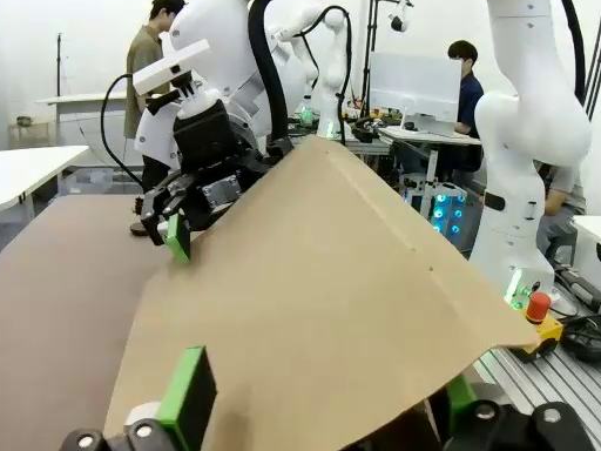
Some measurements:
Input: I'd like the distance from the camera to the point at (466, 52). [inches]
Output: 101.0 inches
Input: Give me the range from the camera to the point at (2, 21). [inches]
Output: 110.8 inches
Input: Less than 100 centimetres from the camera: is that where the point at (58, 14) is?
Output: no
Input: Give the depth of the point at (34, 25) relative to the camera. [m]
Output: 2.924 metres
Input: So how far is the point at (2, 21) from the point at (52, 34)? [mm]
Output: 552 millimetres
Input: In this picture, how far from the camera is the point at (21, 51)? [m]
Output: 2.980 metres
